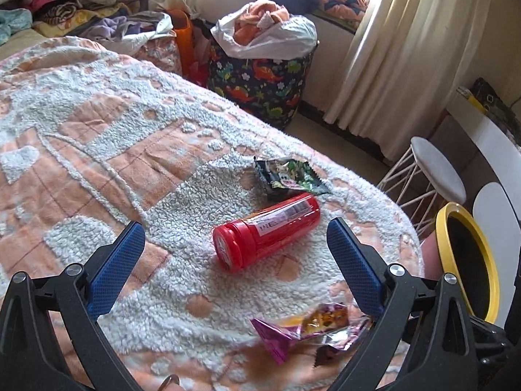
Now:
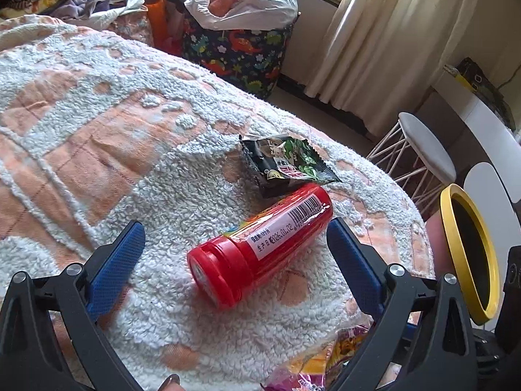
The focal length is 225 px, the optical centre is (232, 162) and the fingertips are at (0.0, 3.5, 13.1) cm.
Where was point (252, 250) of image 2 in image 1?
[257, 230]
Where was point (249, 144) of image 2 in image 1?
[261, 163]
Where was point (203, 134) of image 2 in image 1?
[227, 154]
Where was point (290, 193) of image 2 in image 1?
[288, 198]
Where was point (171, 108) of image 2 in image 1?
[204, 134]
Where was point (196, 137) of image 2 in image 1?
[222, 156]
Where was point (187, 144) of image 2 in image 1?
[216, 161]
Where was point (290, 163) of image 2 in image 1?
[291, 178]
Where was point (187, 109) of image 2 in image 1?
[216, 136]
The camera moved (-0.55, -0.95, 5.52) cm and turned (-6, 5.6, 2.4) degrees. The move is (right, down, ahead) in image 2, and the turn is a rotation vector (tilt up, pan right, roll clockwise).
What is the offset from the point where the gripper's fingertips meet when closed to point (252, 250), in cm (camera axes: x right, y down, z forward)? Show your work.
Match in image 1: (257, 230)
Lens distortion: small
Without the rotation = (257, 230) rotated by (6, -5.6, -2.4) degrees = (237, 204)
Disparity in y = 204 - 250 = -46 px
Pixels from centre = 204 - 162 = 42 px
Depth = (focal length · move down - pixels from centre · move ahead) / disparity = (225 · (-0.95) - 42 · 5.52) / (-46) = (-213.75 - 231.84) / (-46) = -445.59 / (-46) = 9.7 cm
Right of the camera ≈ 0.9 cm
Down from the camera ≈ 4.0 cm
Offset = (right, down, depth) - fingertips = (0.9, 4.0, 9.7) - (0.0, 3.5, 13.1) = (0.9, 0.5, -3.4) cm
Between the fingers? maybe
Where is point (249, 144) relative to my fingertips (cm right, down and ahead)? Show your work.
Match in image 1: (261, 163)
Lens distortion: too large to triangulate
Depth ≈ 14.6 cm
Right of the camera = (x - centre x) · depth / focal length = (249 - 232) · 14.6 / 225 = 1.1 cm
Down from the camera = (y - centre y) · depth / focal length = (144 - 162) · 14.6 / 225 = -1.2 cm
Offset = (right, down, depth) - fingertips = (1.1, -1.2, 14.6) - (0.0, 3.5, 13.1) = (1.1, -4.7, 1.5) cm
Between the fingers? no
